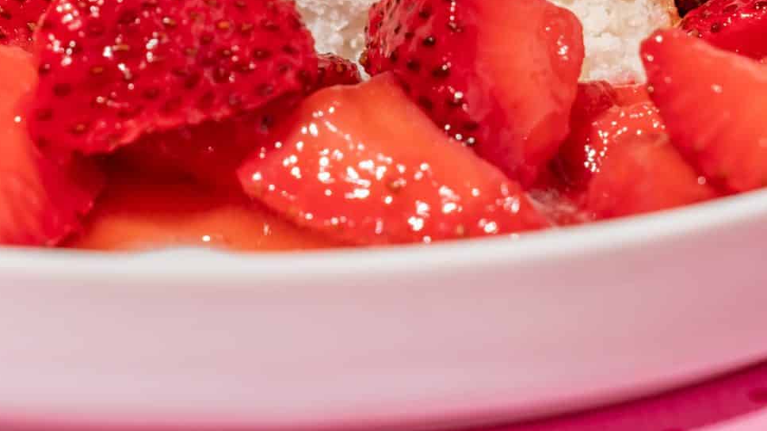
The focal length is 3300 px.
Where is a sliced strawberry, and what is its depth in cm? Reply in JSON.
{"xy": [380, 173], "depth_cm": 29.6}
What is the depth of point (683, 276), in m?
0.277
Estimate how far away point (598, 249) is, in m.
0.274
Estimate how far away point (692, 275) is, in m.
0.278
